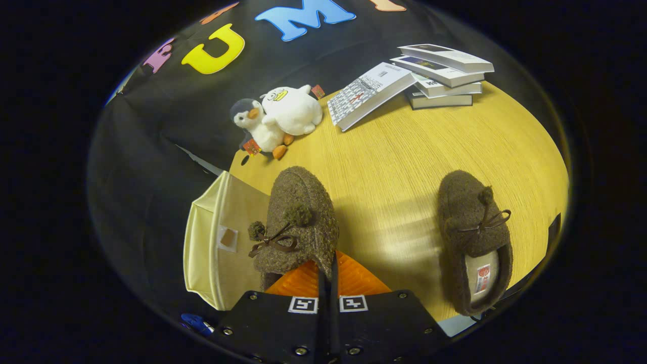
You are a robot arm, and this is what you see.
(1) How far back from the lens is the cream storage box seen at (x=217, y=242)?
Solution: Roughly 7 in from the viewpoint.
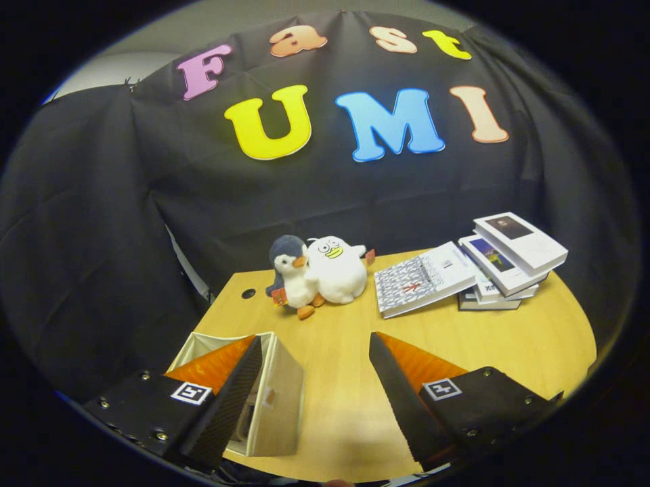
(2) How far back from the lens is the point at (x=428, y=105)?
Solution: Roughly 24 in from the viewpoint.
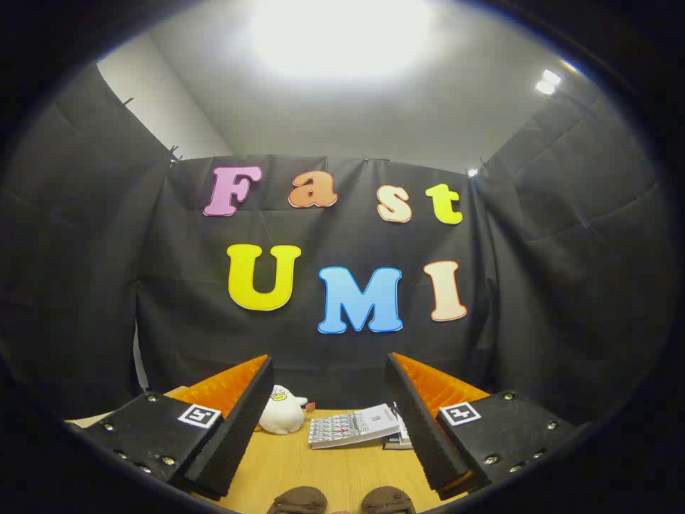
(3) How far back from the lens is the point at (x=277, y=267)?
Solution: Roughly 39 in from the viewpoint.
